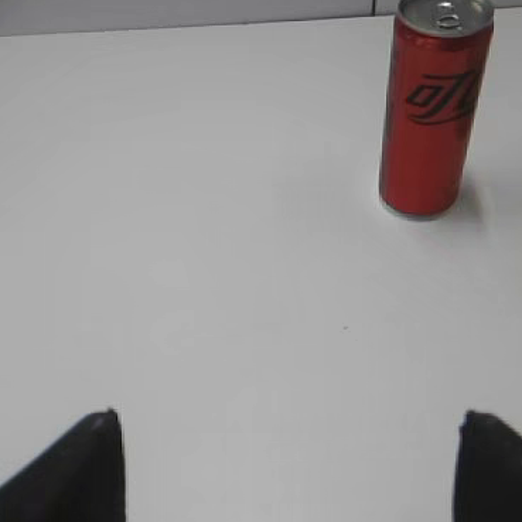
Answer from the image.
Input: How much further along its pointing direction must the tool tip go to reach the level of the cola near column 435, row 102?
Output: Roughly 32.4 centimetres.
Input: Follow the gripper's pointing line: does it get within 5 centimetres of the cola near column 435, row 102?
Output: No.
